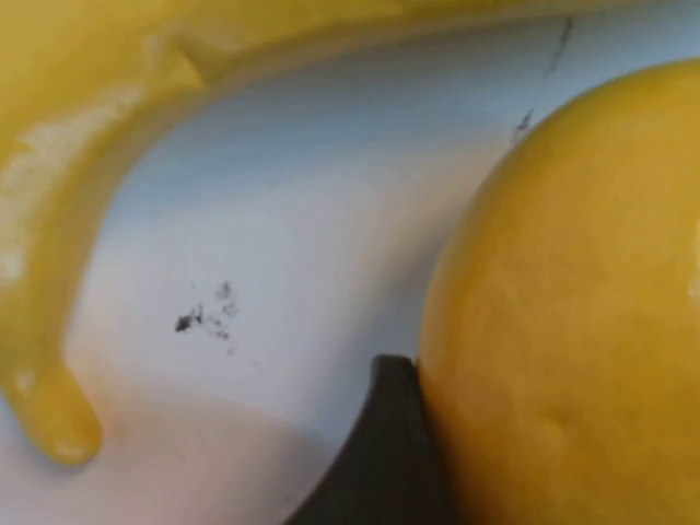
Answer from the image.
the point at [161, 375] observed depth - 0.14 m
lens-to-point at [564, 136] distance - 0.08 m
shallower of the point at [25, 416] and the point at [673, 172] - the point at [673, 172]
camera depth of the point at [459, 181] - 0.13 m
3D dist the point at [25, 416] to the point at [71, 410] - 0.01 m
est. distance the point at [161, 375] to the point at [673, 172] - 0.11 m
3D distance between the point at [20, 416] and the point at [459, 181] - 0.10 m
